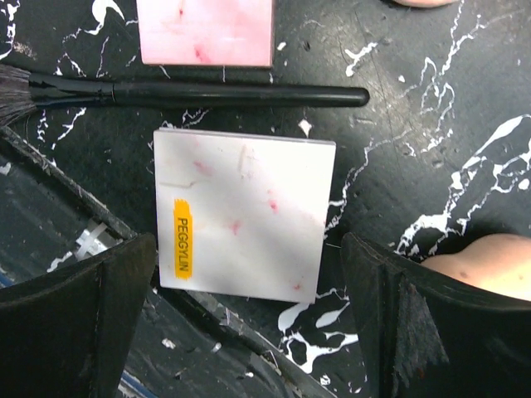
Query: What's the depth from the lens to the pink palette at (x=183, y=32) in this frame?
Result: approx. 12.4 cm
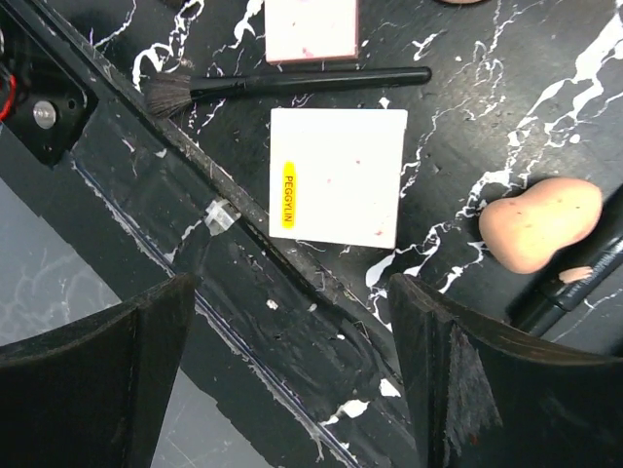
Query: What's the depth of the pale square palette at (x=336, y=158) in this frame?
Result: approx. 21.4 cm
